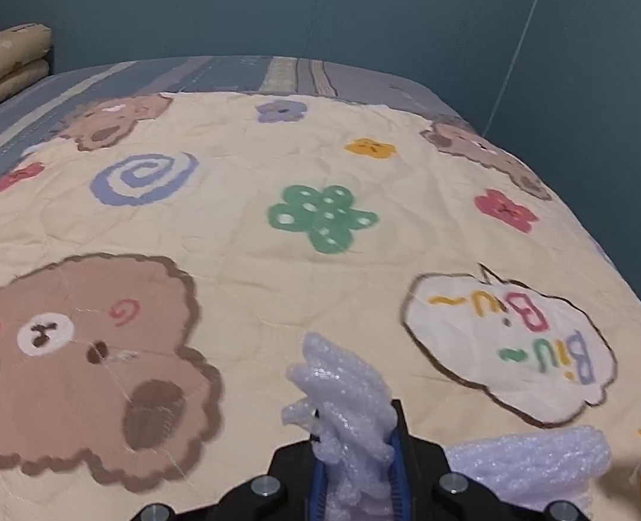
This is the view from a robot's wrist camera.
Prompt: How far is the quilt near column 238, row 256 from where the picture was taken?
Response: 10.5 in

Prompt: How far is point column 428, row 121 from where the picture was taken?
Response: 22.0 in

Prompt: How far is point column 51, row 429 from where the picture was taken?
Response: 5.7 in

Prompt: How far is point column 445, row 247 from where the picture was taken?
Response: 12.3 in

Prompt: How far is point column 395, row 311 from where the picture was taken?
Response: 9.6 in

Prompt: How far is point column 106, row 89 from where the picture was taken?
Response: 33.0 in

